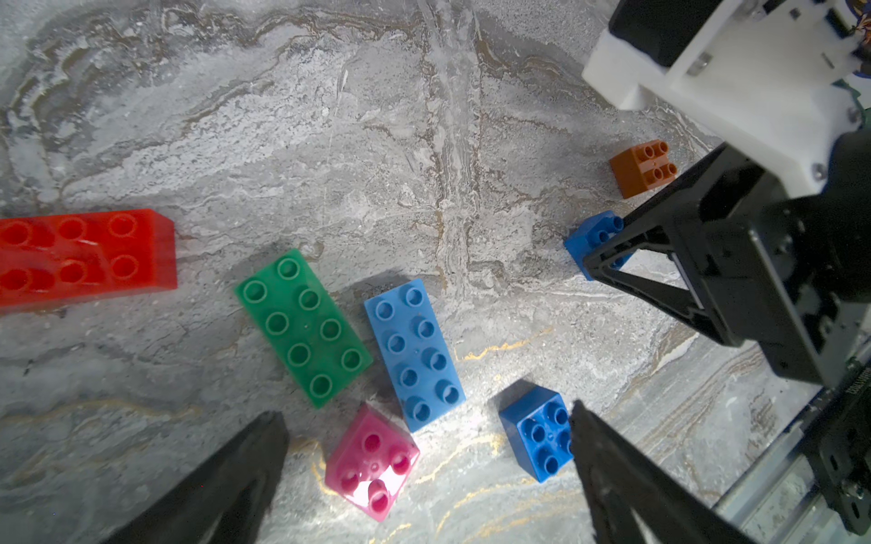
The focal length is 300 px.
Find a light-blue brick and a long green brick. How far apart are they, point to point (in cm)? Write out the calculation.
Light-blue brick: pixel (414, 352), depth ≈ 15.2 cm
Long green brick: pixel (302, 327), depth ≈ 13.9 cm
Offset across the image ≈ 5.2 cm
Depth offset = 15.2 − 13.9 = 1.3 cm
Total distance = √(offset across the image² + depth offset²) = √(5.2² + 1.3²) = 5.4 cm
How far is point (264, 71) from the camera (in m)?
0.17
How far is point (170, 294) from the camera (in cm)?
14.3
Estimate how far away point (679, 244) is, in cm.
13.5
